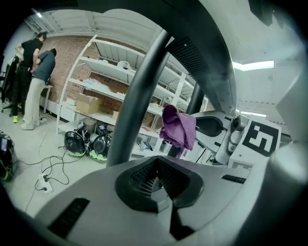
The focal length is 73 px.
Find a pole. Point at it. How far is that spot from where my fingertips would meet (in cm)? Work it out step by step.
Where the fingertips would meet: pixel (160, 155), depth ≈ 11.0 cm
Pole: pixel (140, 91), depth ≈ 12.1 cm
Forward = object depth - fingertip depth = 12.1 - 11.0 = 1.1 cm
Right of the fingertips ≈ -3.4 cm
Down from the fingertips ≈ -10.6 cm
Distance = sqrt(forward^2 + right^2 + down^2) = sqrt(1.1^2 + (-3.4)^2 + (-10.6)^2) = 11.2 cm
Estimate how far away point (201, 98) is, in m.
0.233
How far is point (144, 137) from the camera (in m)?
1.906
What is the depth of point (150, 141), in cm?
195.9
